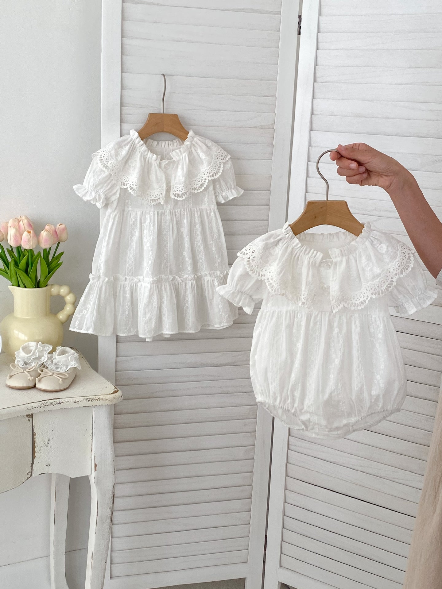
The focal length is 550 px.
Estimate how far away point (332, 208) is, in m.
1.188
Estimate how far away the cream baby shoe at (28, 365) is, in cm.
138.4
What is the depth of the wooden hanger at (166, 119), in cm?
151.1
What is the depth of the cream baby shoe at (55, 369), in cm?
138.4
